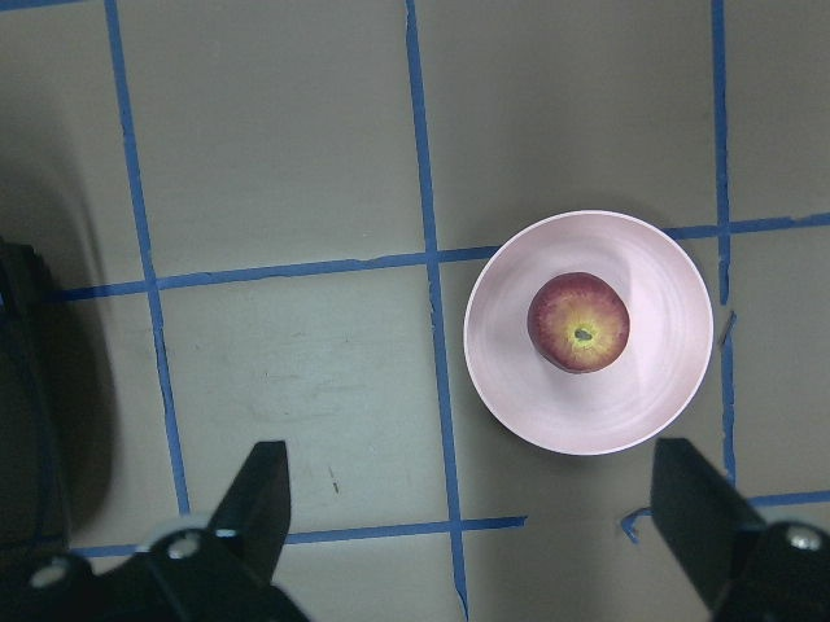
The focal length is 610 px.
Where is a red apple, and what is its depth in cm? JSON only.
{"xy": [577, 322], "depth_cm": 43.8}
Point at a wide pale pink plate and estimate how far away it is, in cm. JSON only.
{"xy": [647, 375], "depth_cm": 50.8}
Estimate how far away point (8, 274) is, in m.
0.463
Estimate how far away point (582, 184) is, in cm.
49.6
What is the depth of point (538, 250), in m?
0.494
